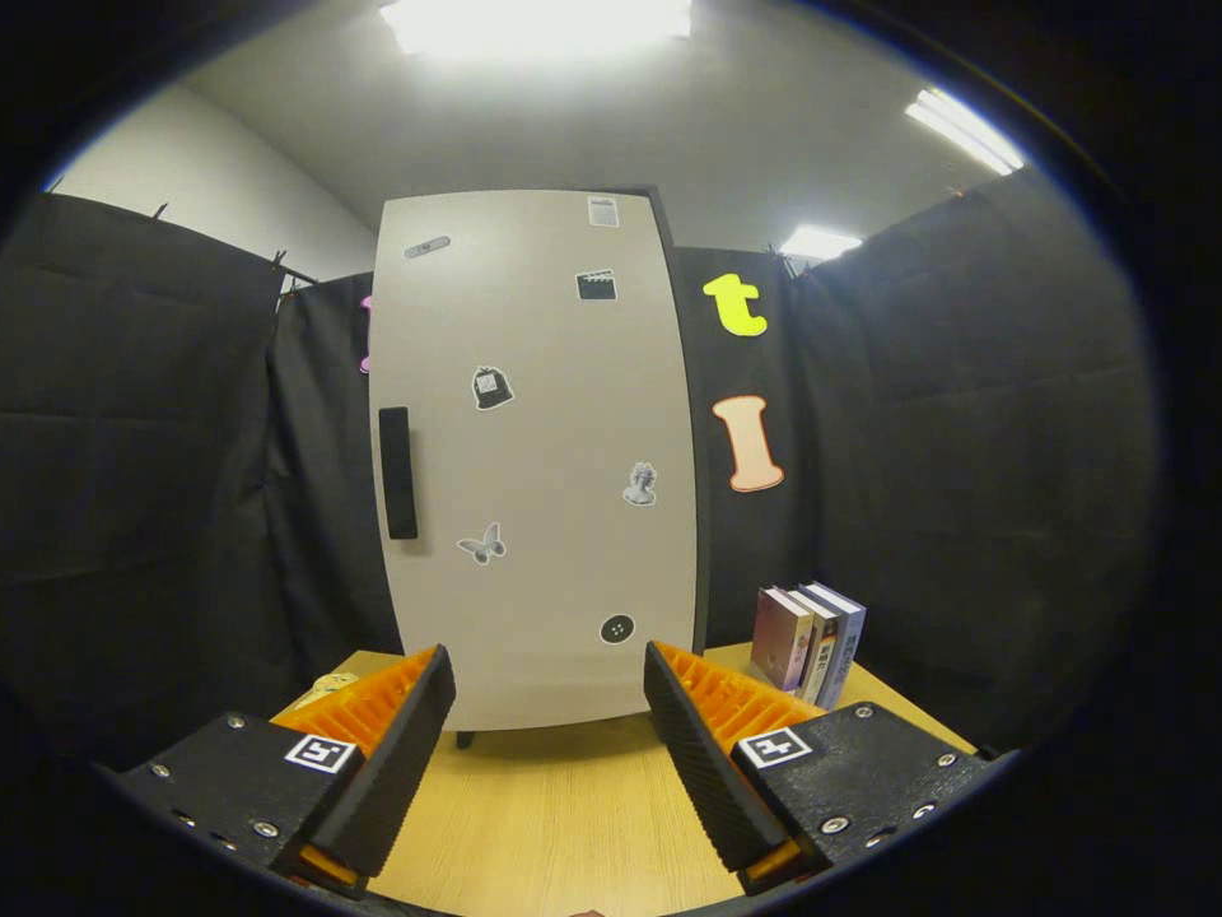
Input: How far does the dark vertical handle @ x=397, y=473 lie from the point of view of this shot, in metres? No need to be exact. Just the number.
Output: 0.40
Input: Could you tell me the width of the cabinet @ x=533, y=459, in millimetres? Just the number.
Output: 340
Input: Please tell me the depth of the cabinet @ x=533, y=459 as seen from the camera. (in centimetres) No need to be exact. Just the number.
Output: 44
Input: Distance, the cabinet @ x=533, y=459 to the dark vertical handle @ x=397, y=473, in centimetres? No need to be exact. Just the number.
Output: 14
